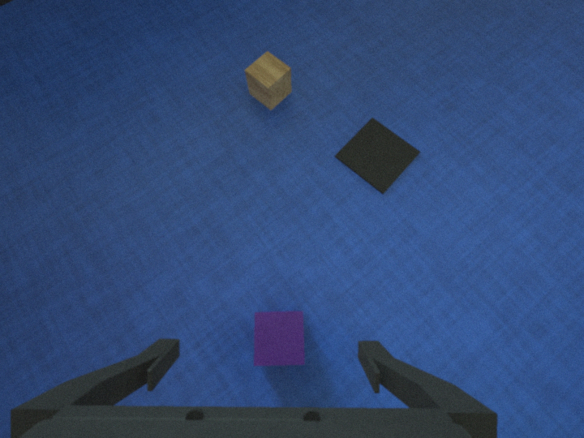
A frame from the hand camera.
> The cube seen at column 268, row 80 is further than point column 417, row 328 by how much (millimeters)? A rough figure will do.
The depth gap between point column 417, row 328 and the farther cube seen at column 268, row 80 is 32 millimetres.
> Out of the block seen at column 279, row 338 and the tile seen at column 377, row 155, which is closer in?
Out of the block seen at column 279, row 338 and the tile seen at column 377, row 155, closest to the camera is the block.
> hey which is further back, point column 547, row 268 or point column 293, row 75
Of point column 547, row 268 and point column 293, row 75, the one farther from the camera is point column 293, row 75.
